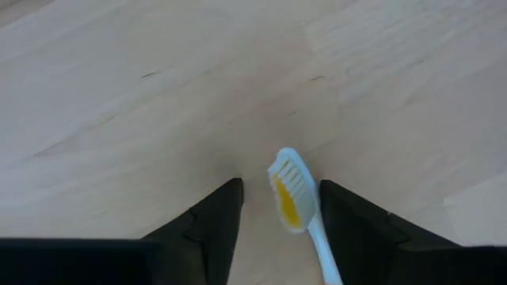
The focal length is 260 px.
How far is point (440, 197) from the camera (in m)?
0.10
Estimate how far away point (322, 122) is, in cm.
9.9
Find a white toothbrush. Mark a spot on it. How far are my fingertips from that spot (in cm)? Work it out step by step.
Where the fingertips would meet: at (279, 189), depth ~ 11.0 cm
White toothbrush: at (293, 182), depth ~ 10.0 cm
Ahead = object depth - fingertip depth = 10.0 - 11.0 = -1.0 cm
Right of the fingertips ~ 0.5 cm
Down from the fingertips ~ -0.4 cm
Straight-line distance = sqrt(ahead**2 + right**2 + down**2) = sqrt((-1.0)**2 + 0.5**2 + (-0.4)**2) = 1.2 cm
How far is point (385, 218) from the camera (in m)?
0.07
